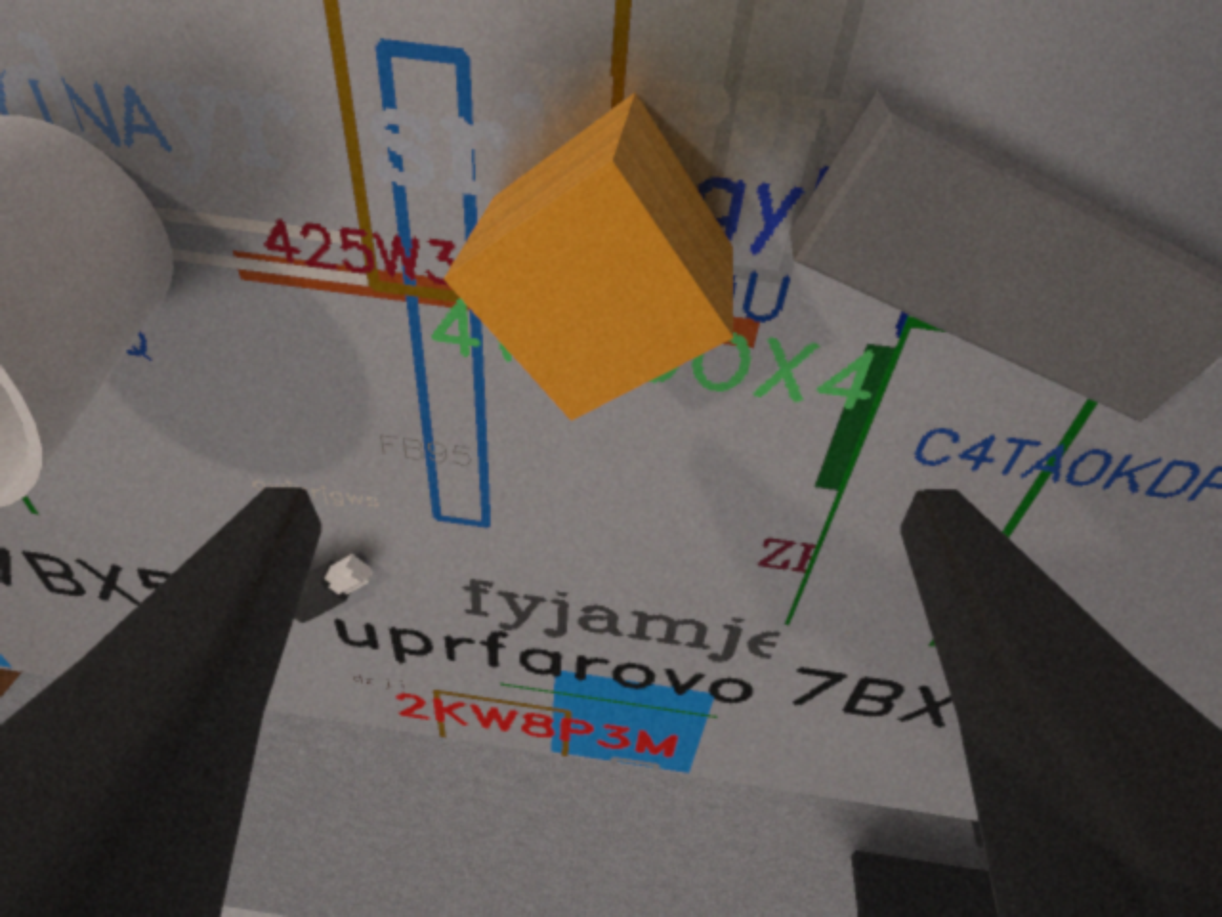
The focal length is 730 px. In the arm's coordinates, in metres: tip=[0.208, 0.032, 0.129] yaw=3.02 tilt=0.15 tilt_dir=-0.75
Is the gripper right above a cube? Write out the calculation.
Cube: at (600, 264)
Where the gripper would land: (640, 337)
Offset right in the image ≈ -0.008 m
Offset up in the image ≈ 0.017 m
Image right, in the arm's axes = (cos(yaw), sin(yaw)) = (cos(3.02), sin(3.02)) = (-0.993, 0.121)
Image up, in the arm's axes = (-sin(yaw), cos(yaw)) = (-0.121, -0.993)
Move = offset right × image right + offset up × image up = -0.008 × (-0.993, 0.121) + 0.017 × (-0.121, -0.993) = (0.006, -0.018) m
New position = tip + move = (0.208, 0.032) + (0.006, -0.018) = (0.214, 0.014) m
Length of the move = √(0.006² + (-0.018)²) = 0.019 m
Lined up (within 0.02 m)? 0.019 < 0.02, so yes
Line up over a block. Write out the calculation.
Block: at (1011, 262)
Where the gripper would land: (640, 337)
Offset right in the image ≈ 0.083 m
Offset up in the image ≈ 0.010 m
Image right, in the arm's axes = (cos(yaw), sin(yaw)) = (cos(3.02), sin(3.02)) = (-0.993, 0.121)
Image up, in the arm's axes = (-sin(yaw), cos(yaw)) = (-0.121, -0.993)
Move = offset right × image right + offset up × image up = 0.083 × (-0.993, 0.121) + 0.010 × (-0.121, -0.993) = (-0.084, 0.000) m
New position = tip + move = (0.208, 0.032) + (-0.084, 0.000) = (0.124, 0.032) m
Length of the move = √((-0.084)² + 0.000²) = 0.084 m
Lined up already (within 0.02 m)? 0.084 ≥ 0.02, so no
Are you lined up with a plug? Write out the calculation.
Plug: at (331, 587)
Where the gripper would land: (640, 337)
Offset right in the image ≈ -0.125 m
Offset up in the image ≈ -0.149 m
Image right, in the arm's axes = (cos(yaw), sin(yaw)) = (cos(3.02), sin(3.02)) = (-0.993, 0.121)
Image up, in the arm's axes = (-sin(yaw), cos(yaw)) = (-0.121, -0.993)
Move = offset right × image right + offset up × image up = -0.125 × (-0.993, 0.121) + (-0.149) × (-0.121, -0.993) = (0.142, 0.133) m
New position = tip + move = (0.208, 0.032) + (0.142, 0.133) = (0.350, 0.165) m
Length of the move = √(0.142² + 0.133²) = 0.195 m
Lined up (within 0.02 m)? 0.195 ≥ 0.02, so no
